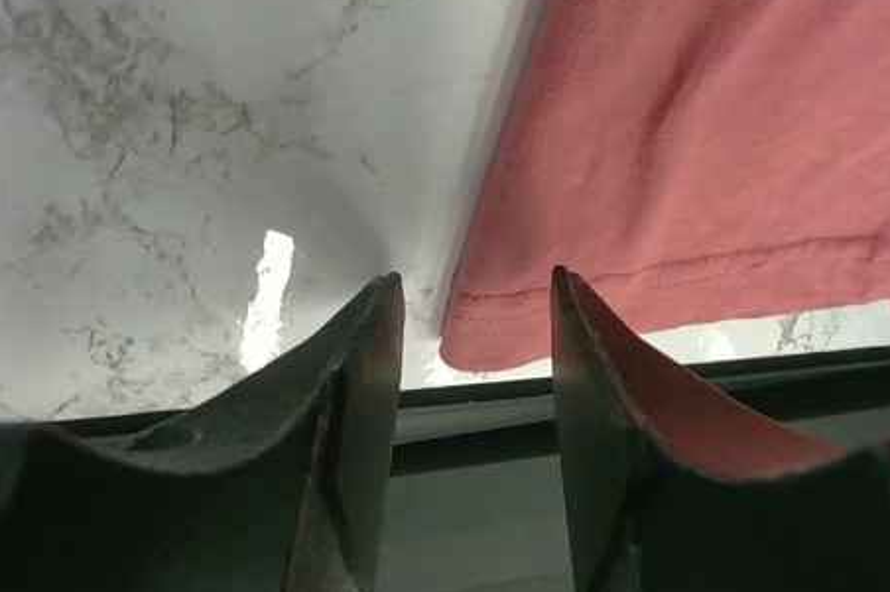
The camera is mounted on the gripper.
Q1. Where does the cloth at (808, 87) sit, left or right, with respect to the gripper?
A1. right

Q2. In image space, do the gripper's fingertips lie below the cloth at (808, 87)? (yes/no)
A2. Yes.

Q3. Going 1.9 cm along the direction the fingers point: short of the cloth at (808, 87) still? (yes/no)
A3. Yes.

